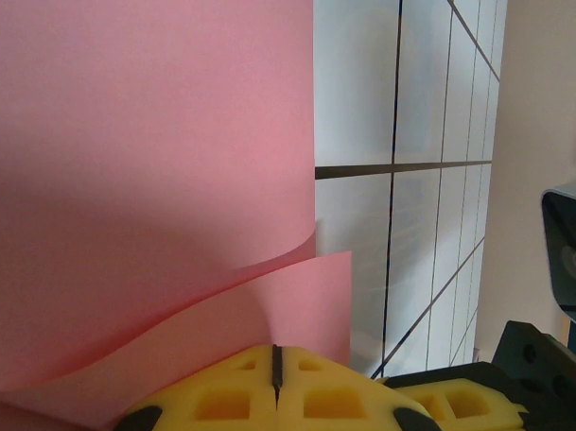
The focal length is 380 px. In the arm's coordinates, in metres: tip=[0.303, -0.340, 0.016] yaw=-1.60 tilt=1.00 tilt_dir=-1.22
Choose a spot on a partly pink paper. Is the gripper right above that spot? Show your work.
Partly pink paper: pixel (297, 304)
Where the gripper would land: (251, 356)
Gap right in the image ≈ 0.021 m
Gap up in the image ≈ 0.009 m
Image right, in the arm's axes = (cos(yaw), sin(yaw)) = (cos(-1.60), sin(-1.60)) = (-0.029, -1.000)
Image up, in the arm's axes = (-sin(yaw), cos(yaw)) = (1.000, -0.029)
Move = gap right × image right + gap up × image up = 0.021 × (-0.029, -1.000) + 0.009 × (1.000, -0.029) = (0.008, -0.021) m
New position = tip + move = (0.303, -0.340) + (0.008, -0.021) = (0.311, -0.361) m
Length of the move = √(0.008² + (-0.021)²) = 0.022 m
Lined up (within 0.02 m)? 0.022 ≥ 0.02, so no
